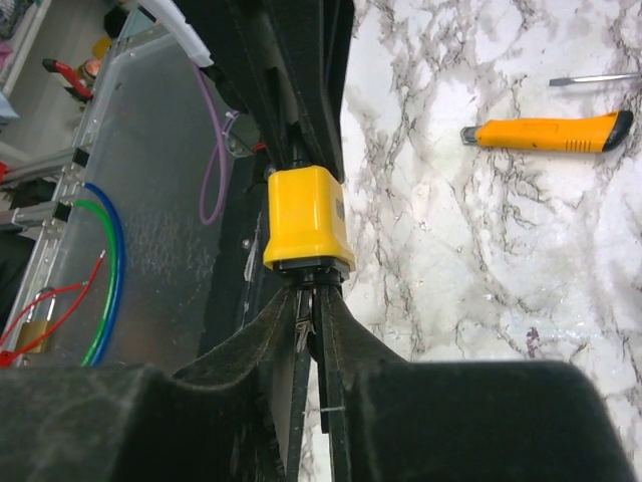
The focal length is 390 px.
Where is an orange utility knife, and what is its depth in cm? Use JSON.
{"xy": [594, 135], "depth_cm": 33.7}
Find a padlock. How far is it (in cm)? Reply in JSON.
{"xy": [32, 328], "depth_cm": 62.7}
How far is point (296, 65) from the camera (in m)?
0.127
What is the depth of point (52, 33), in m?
2.258
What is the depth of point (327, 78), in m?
0.147
